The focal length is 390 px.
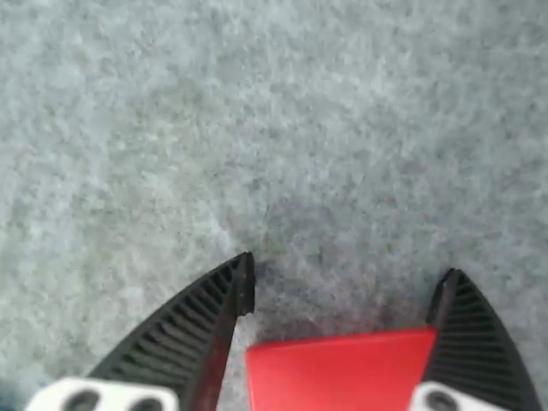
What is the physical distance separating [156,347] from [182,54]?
89 mm

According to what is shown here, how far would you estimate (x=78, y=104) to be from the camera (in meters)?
0.131

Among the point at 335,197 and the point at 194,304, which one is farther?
the point at 335,197

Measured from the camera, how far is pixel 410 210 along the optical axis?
0.403 ft

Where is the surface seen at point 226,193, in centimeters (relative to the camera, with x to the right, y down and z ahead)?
(-1.4, -0.2, 12.8)

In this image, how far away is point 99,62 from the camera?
0.129m

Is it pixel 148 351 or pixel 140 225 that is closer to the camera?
pixel 148 351

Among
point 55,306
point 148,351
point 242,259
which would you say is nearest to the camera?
point 148,351

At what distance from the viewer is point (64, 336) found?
0.138 metres

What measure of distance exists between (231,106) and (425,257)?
0.079 m

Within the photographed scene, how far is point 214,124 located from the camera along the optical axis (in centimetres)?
12.7

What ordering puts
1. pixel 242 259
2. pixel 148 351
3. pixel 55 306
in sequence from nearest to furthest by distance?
1. pixel 148 351
2. pixel 242 259
3. pixel 55 306

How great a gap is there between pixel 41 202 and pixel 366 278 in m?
0.114

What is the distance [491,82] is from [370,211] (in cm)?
5.2

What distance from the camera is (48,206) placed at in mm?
135

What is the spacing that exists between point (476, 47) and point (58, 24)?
0.133 meters

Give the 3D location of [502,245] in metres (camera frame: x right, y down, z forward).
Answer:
(0.072, 0.014, 0.120)

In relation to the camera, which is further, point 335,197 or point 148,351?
point 335,197

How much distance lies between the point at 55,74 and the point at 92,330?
8.9cm

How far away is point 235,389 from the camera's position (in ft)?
0.443

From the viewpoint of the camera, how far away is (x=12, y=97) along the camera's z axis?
13.4 centimetres

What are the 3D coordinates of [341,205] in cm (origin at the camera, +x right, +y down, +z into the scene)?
(2.3, 0.2, 12.5)

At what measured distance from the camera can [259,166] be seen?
0.127 metres
